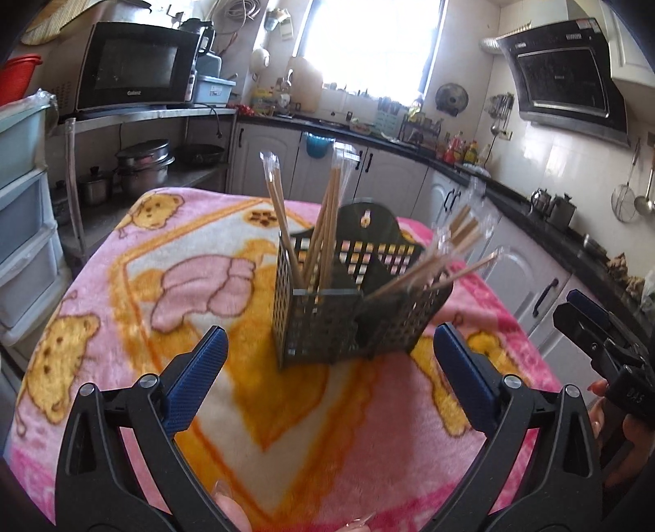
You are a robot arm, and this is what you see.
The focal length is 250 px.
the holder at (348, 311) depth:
22.1 centimeters
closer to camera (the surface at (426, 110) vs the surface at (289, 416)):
The surface at (289, 416)
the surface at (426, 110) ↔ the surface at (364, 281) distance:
204.3 centimeters
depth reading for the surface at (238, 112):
129.2 centimeters
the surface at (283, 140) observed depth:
140.3 centimeters
